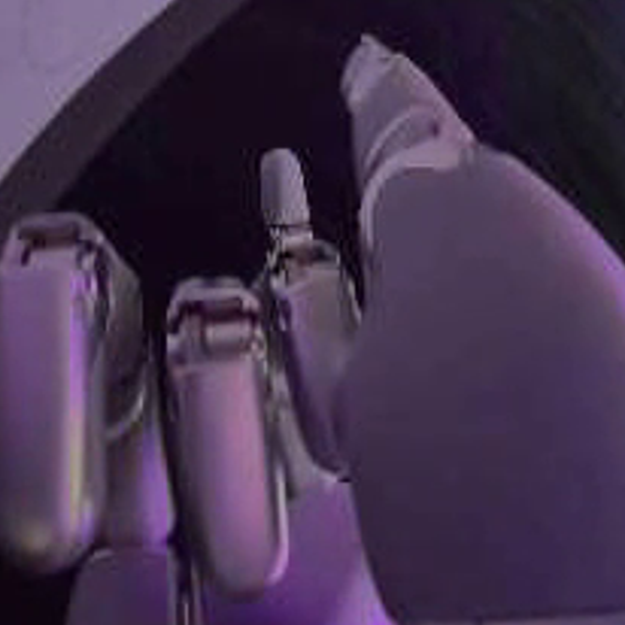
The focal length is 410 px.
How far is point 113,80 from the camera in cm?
26.1

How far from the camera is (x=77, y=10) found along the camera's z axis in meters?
0.17

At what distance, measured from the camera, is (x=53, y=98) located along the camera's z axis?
0.660ft

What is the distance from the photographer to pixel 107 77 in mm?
253

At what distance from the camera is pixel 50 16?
161 mm
